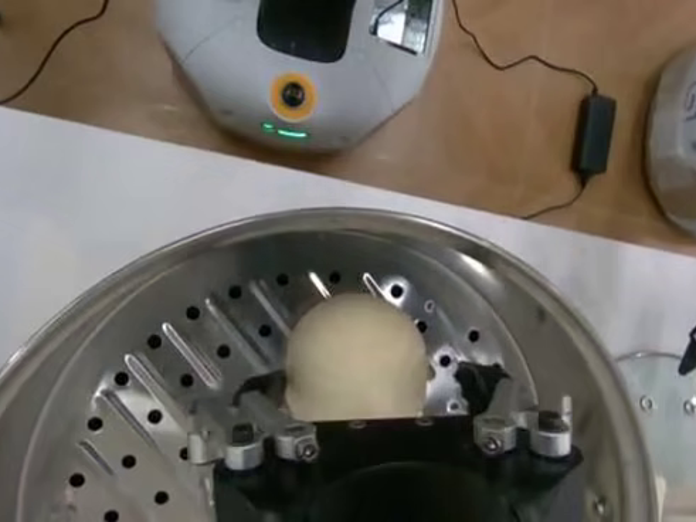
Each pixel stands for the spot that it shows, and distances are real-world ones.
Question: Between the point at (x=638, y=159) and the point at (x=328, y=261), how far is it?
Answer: 1493 mm.

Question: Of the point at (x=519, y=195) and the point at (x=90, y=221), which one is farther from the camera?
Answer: The point at (x=519, y=195).

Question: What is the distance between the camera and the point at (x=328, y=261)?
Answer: 246 mm.

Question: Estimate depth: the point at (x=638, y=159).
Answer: 1404 mm.

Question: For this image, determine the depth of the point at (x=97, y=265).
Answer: 357 mm.

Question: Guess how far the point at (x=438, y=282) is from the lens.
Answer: 259 mm.

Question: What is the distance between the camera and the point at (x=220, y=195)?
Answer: 376 mm.

